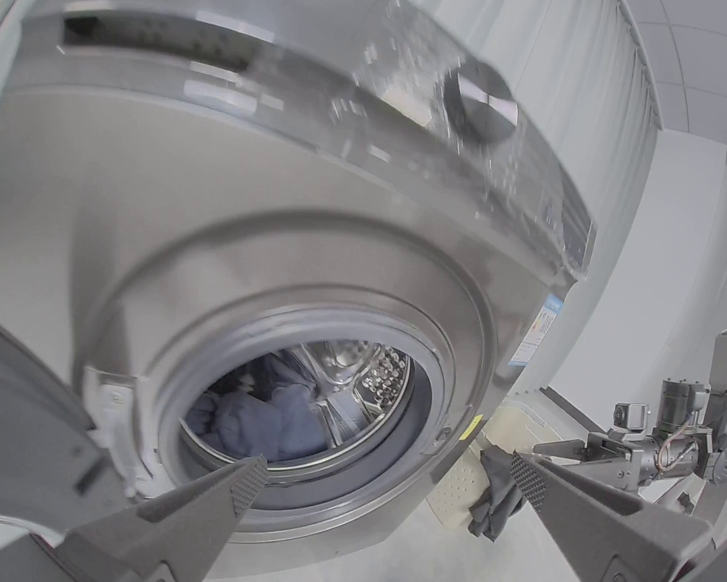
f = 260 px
- Along the viewing direction, how far away is the spot at (183, 211)? Report lengths in cm.
= 12.1
- Are the camera and the spot at (225, 244) separated by more than 7.8 cm?
= yes
- The spot at (431, 463) vs the spot at (287, 127): is the first one nearer the camera?
= no
- How much distance separates the camera from the spot at (321, 96)? Report lengths in cm.
= 11.8
